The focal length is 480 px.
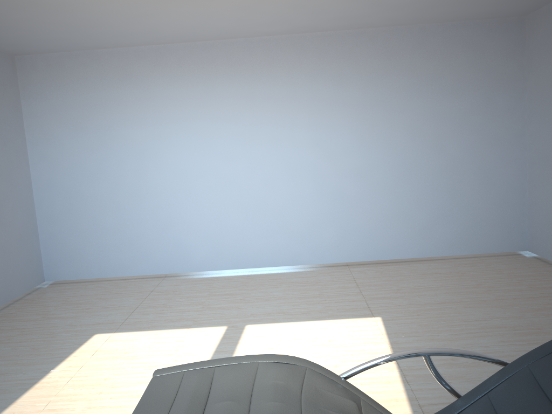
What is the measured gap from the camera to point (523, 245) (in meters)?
6.12

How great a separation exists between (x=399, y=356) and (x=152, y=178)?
468cm

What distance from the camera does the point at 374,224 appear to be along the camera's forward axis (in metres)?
6.13

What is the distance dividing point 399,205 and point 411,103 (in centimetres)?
128

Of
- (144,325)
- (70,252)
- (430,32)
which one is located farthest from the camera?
(70,252)

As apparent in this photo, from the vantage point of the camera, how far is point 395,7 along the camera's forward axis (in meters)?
5.00

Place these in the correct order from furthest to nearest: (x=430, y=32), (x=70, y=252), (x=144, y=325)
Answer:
(x=70, y=252), (x=430, y=32), (x=144, y=325)

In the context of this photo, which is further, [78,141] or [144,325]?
[78,141]

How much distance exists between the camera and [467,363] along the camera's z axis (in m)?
3.33

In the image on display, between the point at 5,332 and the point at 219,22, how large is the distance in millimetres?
3783

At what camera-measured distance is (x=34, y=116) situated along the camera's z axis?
6.05 metres

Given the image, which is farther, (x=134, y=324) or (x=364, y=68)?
(x=364, y=68)

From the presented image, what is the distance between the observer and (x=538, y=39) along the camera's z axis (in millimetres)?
5539

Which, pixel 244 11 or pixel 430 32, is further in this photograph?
pixel 430 32

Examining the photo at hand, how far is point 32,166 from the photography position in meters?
6.13

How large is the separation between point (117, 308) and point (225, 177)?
6.74 ft

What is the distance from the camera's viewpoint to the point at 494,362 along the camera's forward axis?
2.06 m

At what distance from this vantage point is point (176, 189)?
612cm

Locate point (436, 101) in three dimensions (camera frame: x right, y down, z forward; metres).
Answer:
(1.99, -1.31, 5.92)

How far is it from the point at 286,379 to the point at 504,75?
5373mm

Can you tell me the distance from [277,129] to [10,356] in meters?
3.74

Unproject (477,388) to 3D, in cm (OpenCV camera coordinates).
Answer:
(84, 76, 200)

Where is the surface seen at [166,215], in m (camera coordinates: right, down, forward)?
(-1.42, 0.11, 6.17)
